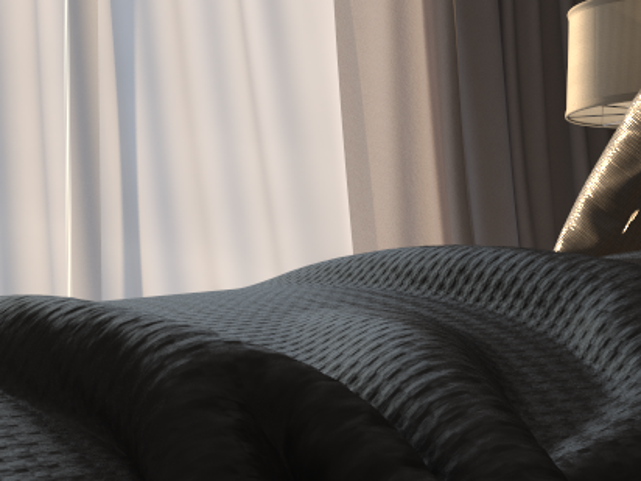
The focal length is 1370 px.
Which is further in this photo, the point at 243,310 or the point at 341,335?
the point at 243,310

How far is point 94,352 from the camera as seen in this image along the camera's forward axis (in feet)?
1.12

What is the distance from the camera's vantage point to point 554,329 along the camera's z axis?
0.42 meters

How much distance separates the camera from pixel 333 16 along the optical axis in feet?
12.5

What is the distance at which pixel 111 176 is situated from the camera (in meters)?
3.52

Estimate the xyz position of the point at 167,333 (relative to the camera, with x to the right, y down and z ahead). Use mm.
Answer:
(-33, 21, 325)

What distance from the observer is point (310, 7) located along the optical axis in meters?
3.78

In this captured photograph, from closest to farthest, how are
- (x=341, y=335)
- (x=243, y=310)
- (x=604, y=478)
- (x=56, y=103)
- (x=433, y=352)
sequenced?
(x=604, y=478), (x=433, y=352), (x=341, y=335), (x=243, y=310), (x=56, y=103)

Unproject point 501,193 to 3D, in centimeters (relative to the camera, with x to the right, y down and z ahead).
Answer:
(50, -13, 382)

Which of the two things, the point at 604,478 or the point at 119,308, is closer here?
the point at 604,478

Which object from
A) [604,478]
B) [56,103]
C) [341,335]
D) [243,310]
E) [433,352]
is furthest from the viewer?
[56,103]

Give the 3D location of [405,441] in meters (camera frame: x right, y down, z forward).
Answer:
(0.02, 0.04, 0.29)

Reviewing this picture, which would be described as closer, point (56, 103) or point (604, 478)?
point (604, 478)

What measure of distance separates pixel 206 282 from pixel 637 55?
1394 millimetres

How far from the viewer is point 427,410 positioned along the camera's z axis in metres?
0.31

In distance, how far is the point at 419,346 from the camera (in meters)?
0.35

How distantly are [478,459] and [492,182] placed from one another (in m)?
3.59

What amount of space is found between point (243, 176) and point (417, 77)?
1.78ft

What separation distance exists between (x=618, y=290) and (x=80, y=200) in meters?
3.24

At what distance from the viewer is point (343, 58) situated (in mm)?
3778

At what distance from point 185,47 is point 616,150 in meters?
2.21

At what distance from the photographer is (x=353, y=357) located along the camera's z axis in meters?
0.37

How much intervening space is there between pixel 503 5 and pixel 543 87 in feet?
0.87
